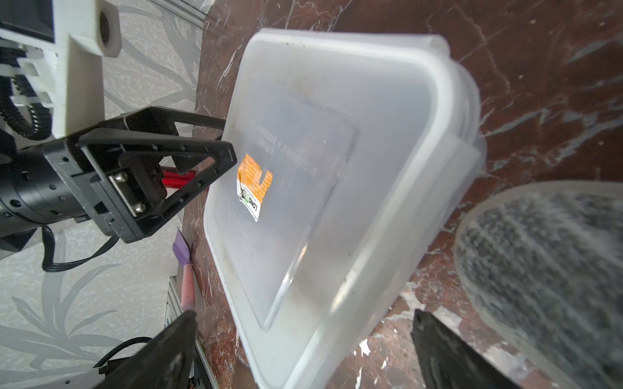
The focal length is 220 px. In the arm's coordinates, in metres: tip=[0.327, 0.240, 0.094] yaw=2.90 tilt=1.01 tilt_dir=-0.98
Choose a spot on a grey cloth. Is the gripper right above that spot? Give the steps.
Grey cloth: pixel (539, 241)
Spot straight below the gripper: (311, 318)
Offset right in the picture: about 0.070 m
Offset up in the picture: about 0.033 m
Picture right, in the arm's axes = (cos(yaw), sin(yaw)) = (cos(2.90), sin(2.90)) = (-0.971, 0.239)
Picture up, in the arm's axes = (-sin(yaw), cos(yaw)) = (-0.239, -0.971)
Move = offset right * picture right + offset up * picture up = 0.070 * (-0.971, 0.239) + 0.033 * (-0.239, -0.971) = (-0.076, -0.015) m
Goal = tip + move = (0.327, 0.240) + (-0.076, -0.015) = (0.251, 0.225) m
Distance to move = sqrt((-0.076)^2 + (-0.015)^2) = 0.077 m
Lined up (within 0.02 m)? 0.077 >= 0.02, so no
